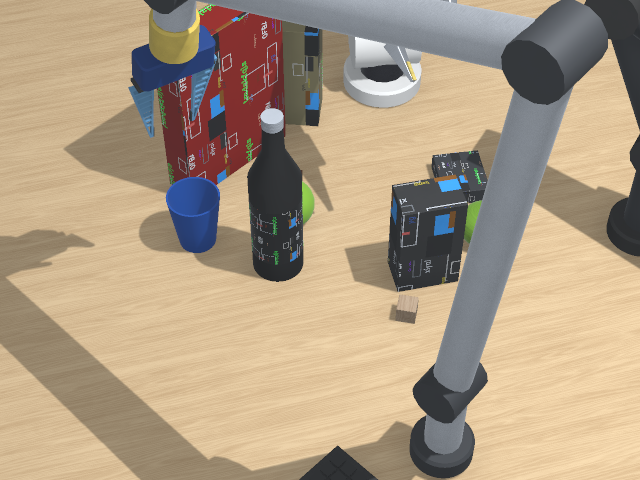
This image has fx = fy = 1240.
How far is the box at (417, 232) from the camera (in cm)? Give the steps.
True size: about 10.6 cm
Endpoints: (389, 231), (463, 235)
Size in the image = sqrt((463 - 389)^2 + (235 - 231)^2) = 74 px
Depth = focal length * true size / size in the image = 1240 * 10.6 / 74 = 177.6 cm
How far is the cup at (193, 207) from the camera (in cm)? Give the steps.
True size: about 11.3 cm
Endpoints: (193, 177), (193, 252)
Size in the image = 252 - 177 = 75 px
Depth = focal length * true size / size in the image = 1240 * 11.3 / 75 = 186.8 cm
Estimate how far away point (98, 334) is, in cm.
177.3
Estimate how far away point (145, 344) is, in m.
1.76
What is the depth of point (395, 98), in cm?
206.0
